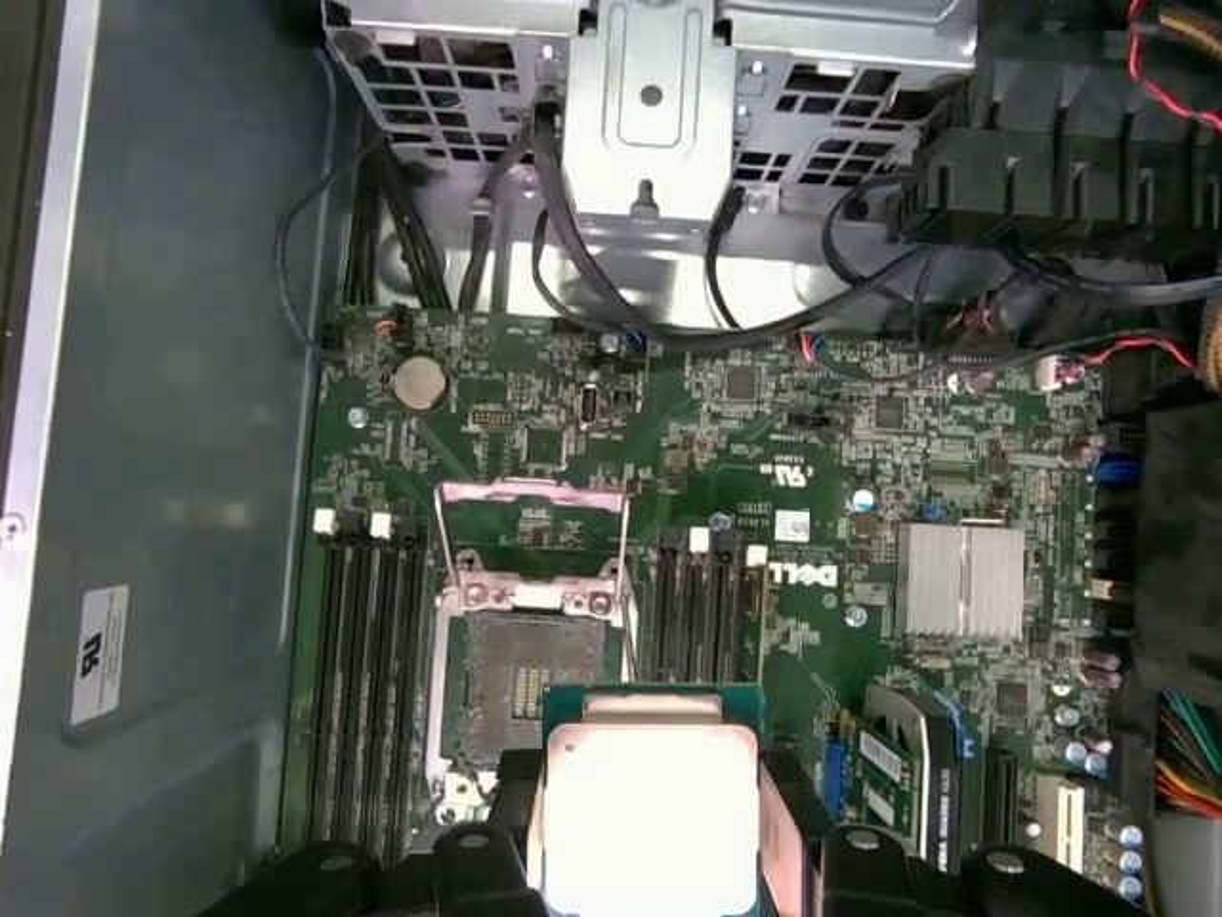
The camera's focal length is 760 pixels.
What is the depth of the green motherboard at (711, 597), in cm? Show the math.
Real size: about 29.9 cm
Edge pixels: (303, 579), (1087, 614)
Size in the image = sqrt((1087 - 303)^2 + (614 - 579)^2) = 785 px
Depth = focal length * real size / size in the image = 760 * 29.9 / 785 = 28.9 cm
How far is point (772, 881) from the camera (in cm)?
13.7
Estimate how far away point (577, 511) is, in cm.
28.9
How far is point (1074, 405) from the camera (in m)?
0.294
